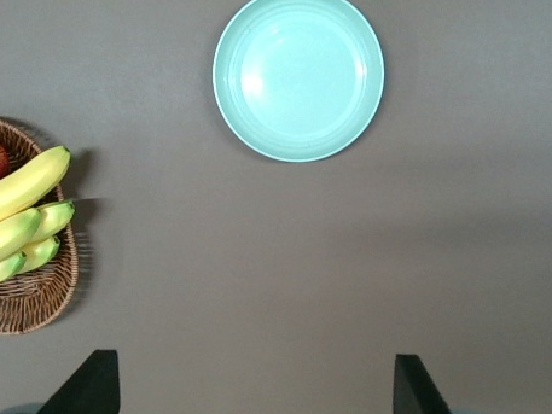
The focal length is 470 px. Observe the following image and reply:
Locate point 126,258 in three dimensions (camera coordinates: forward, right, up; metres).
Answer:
(0.614, -0.195, -0.068)

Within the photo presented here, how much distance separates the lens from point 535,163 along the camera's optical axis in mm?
577

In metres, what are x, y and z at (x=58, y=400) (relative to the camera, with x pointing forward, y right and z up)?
(0.119, -0.055, -0.049)

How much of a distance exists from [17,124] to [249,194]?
0.30 m

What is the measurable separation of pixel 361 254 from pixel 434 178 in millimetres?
133

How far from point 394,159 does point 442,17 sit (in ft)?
0.58

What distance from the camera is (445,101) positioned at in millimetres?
565

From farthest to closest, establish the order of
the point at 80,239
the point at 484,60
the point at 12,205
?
1. the point at 80,239
2. the point at 484,60
3. the point at 12,205

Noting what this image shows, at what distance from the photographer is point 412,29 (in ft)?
1.80

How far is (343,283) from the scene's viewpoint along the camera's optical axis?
613 millimetres

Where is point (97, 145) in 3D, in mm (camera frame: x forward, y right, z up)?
(586, -222, 77)

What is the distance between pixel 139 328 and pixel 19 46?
0.39m

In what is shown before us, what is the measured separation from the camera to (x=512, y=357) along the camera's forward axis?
2.056 feet

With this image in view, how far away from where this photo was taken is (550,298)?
2.000 feet

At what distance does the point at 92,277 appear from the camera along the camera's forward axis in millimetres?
620

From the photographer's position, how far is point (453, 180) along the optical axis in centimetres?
58.3

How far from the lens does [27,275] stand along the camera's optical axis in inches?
24.14

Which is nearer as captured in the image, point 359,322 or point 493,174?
point 493,174

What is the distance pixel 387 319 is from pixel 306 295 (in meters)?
0.11

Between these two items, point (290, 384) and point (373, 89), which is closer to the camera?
point (373, 89)

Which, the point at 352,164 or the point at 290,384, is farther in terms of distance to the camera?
the point at 290,384

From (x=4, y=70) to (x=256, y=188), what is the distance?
0.34 m

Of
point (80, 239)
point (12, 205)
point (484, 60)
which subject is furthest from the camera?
point (80, 239)
